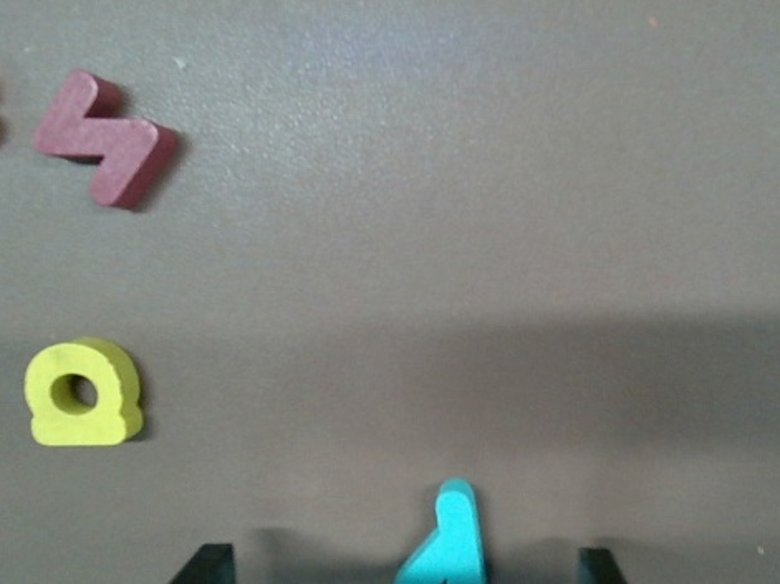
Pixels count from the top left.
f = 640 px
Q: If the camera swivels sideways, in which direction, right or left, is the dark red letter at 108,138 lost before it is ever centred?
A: right
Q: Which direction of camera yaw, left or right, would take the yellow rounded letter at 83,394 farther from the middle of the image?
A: right
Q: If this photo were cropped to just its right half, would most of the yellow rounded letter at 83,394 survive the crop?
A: no
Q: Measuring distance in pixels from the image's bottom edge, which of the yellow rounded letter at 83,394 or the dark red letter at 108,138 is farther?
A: the dark red letter
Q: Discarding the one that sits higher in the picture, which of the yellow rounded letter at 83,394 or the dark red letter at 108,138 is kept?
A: the yellow rounded letter
